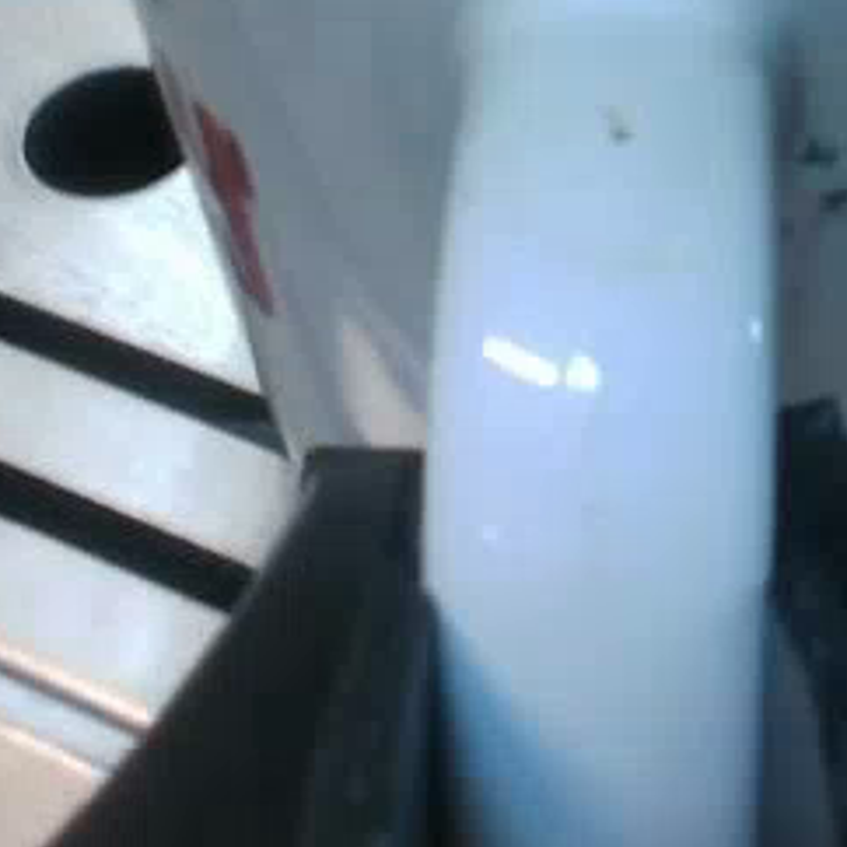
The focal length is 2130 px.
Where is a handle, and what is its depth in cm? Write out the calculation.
Position in the image: (596, 488)
Edge pixels: (432, 428), (771, 428)
Size in pixels = 771 - 432 = 339 px
Real size ≈ 1.5 cm
Distance = focal length * real size / size in pixels = 2130 * 1.5 / 339 = 9.4 cm
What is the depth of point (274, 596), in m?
0.089
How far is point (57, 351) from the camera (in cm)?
19.8
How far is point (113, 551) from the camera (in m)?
0.184
